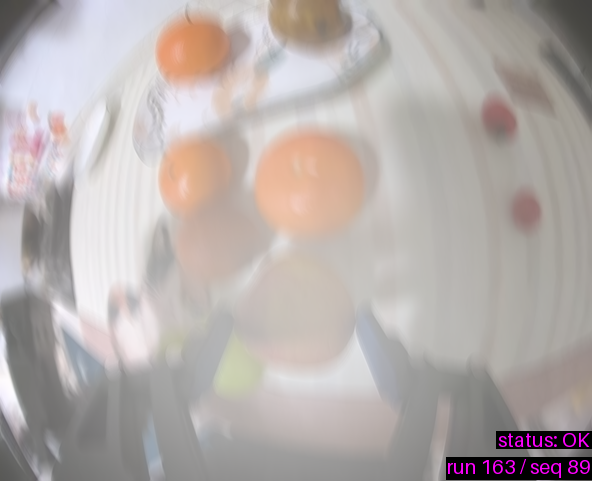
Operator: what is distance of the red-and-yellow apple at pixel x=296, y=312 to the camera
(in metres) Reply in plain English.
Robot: It's about 0.092 m away.
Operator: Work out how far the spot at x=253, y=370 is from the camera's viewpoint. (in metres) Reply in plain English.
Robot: Looks like 0.132 m.
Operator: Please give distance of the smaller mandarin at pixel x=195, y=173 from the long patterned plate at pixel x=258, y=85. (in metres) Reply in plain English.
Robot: It comes to 0.101 m.
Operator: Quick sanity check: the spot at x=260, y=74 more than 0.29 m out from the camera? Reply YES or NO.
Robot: NO.
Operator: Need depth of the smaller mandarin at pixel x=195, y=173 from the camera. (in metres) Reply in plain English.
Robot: The smaller mandarin at pixel x=195, y=173 sits about 0.138 m away.
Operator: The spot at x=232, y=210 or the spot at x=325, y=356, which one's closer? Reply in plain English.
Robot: The nearer one is the spot at x=325, y=356.
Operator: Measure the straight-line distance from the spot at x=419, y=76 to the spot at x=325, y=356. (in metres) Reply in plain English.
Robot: 0.206 m
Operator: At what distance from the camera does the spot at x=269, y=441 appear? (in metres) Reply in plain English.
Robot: Around 0.173 m.
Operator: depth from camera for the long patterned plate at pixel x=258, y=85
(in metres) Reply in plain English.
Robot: Its depth is about 0.160 m.
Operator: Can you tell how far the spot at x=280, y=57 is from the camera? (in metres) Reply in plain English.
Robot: Somewhere near 0.153 m.
